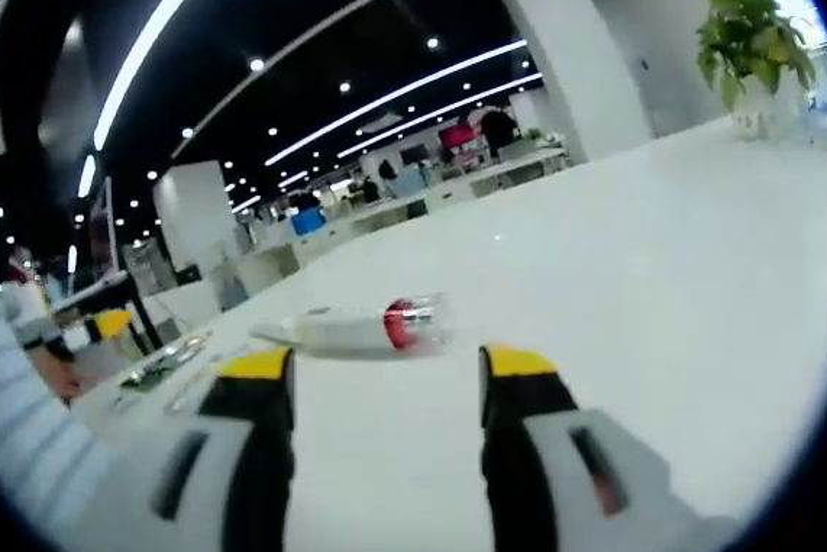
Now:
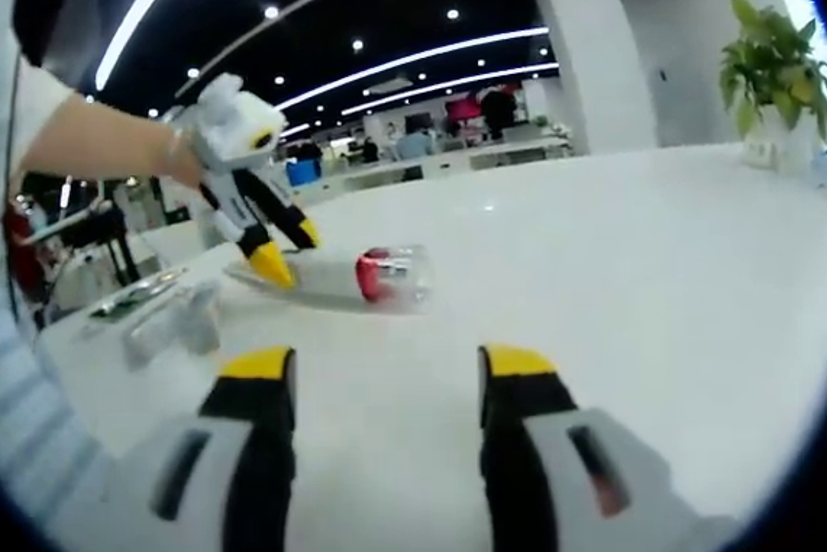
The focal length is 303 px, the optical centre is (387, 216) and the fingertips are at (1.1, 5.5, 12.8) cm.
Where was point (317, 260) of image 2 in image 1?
[346, 317]
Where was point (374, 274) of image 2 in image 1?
[401, 324]
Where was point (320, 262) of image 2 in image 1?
[350, 319]
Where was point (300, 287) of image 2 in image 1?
[332, 344]
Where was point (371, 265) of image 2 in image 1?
[398, 317]
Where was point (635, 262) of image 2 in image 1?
[640, 261]
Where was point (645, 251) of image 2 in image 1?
[648, 248]
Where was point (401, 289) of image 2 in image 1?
[427, 334]
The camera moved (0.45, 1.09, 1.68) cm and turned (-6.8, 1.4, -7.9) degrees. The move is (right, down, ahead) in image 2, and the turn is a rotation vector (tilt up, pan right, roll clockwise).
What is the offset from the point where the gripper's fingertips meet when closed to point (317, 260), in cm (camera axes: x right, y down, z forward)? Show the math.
Same point in image 1: (346, 317)
Lens distortion: too large to triangulate
Estimated depth ≈ 25.0 cm
Right of the camera = (x − centre x) × depth ÷ focal length = (317 − 387) × 25.0 ÷ 303 = -5.8 cm
Down from the camera = (y − centre y) × depth ÷ focal length = (260 − 216) × 25.0 ÷ 303 = 3.6 cm
Offset = (right, down, depth) − fingertips = (-5.8, 3.6, 25.0) − (1.1, 5.5, 12.8) = (-6.9, -1.9, 12.2) cm
Between the fingers? no
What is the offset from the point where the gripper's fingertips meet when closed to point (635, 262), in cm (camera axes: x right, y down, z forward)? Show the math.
Same point in image 1: (640, 261)
Lens distortion: too large to triangulate
Estimated depth ≈ 18.0 cm
Right of the camera ≈ 19.7 cm
Down from the camera ≈ 3.7 cm
Offset = (right, down, depth) − fingertips = (19.7, 3.7, 18.0) − (1.1, 5.5, 12.8) = (18.6, -1.8, 5.2) cm
Between the fingers? no
